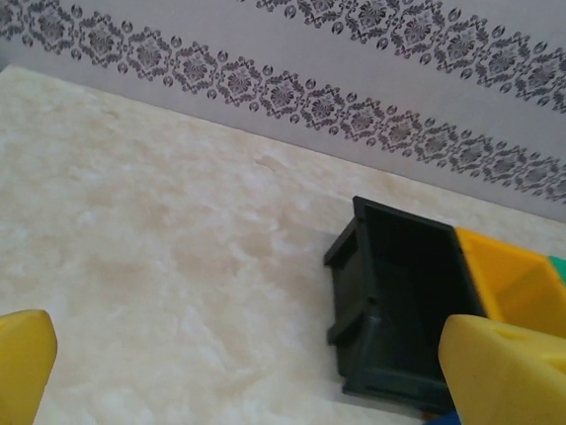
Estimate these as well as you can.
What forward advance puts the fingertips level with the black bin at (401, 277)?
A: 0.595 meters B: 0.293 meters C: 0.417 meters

B

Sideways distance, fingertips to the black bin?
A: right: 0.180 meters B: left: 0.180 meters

A

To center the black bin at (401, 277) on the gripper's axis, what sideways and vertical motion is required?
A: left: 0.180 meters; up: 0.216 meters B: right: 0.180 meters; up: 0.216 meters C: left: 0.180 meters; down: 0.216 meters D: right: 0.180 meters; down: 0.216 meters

D

